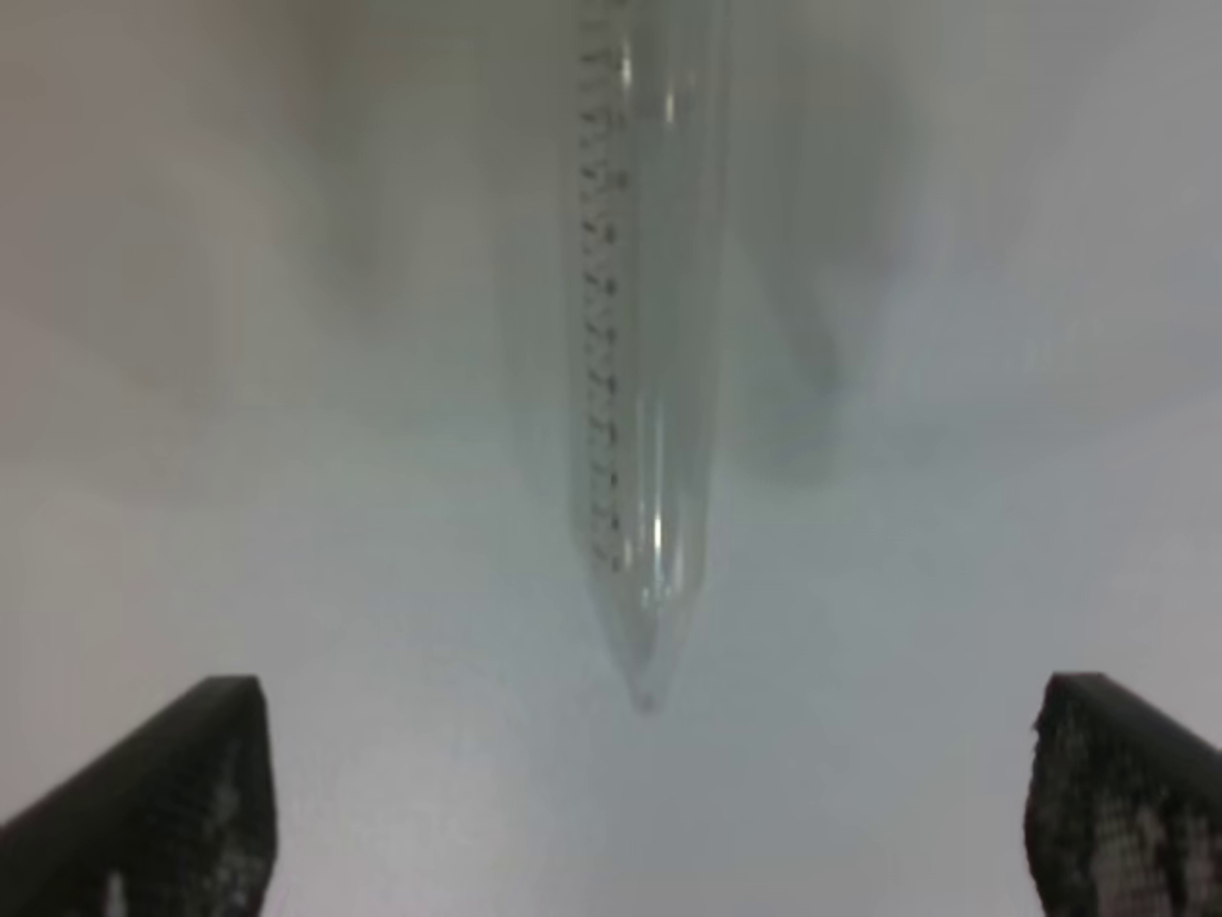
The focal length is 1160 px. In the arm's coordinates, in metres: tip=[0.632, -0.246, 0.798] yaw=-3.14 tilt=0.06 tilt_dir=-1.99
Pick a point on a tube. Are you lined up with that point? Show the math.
Tube: pixel (650, 381)
Spot straight below the gripper: (612, 553)
Error right in the image ~ 0.005 m
Error up in the image ~ 0.026 m
Image right, in the arm's axes = (cos(yaw), sin(yaw)) = (cos(-3.14), sin(-3.14)) = (-1.000, -0.002)
Image up, in the arm's axes = (-sin(yaw), cos(yaw)) = (0.002, -1.000)
Move = error right * image right + error up * image up = 0.005 * (-1.000, -0.002) + 0.026 * (0.002, -1.000) = (-0.005, -0.026) m
Target = tip + move = (0.632, -0.246) + (-0.005, -0.026) = (0.627, -0.272) m
Length of the move = sqrt((-0.005)**2 + (-0.026)**2) = 0.026 m
Lined up (within 0.02 m)? 0.026 >= 0.02, so no
